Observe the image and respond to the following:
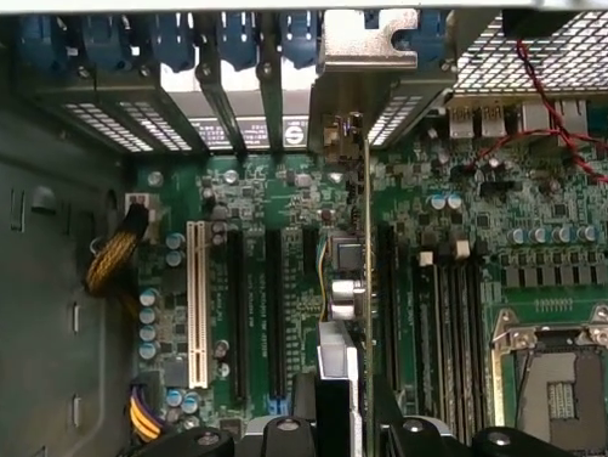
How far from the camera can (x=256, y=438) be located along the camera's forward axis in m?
0.103

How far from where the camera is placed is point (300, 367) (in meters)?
0.262

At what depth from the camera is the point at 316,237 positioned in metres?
0.263

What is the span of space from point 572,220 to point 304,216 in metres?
0.154

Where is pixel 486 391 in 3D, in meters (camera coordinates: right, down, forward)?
(0.099, 0.089, 0.262)

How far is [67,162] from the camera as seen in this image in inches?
7.76

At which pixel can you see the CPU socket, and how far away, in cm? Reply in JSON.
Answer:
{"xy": [561, 381], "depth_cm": 26.4}

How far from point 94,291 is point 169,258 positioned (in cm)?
5.7

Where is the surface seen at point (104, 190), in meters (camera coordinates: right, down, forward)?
(-0.099, -0.019, 0.238)

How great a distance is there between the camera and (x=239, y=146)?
25.0 cm

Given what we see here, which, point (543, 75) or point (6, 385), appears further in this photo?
point (543, 75)

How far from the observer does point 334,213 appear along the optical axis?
266mm

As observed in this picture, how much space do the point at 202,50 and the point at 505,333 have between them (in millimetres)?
213

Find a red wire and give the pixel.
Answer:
(562, 133)

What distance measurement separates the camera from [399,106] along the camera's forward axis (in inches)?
7.42

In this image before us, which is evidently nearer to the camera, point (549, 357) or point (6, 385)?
point (6, 385)

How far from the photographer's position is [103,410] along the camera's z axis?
22.7 centimetres

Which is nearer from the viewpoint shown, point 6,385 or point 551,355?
point 6,385

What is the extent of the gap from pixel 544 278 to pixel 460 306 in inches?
1.92

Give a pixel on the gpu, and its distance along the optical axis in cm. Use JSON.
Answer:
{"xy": [357, 314], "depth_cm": 13.4}
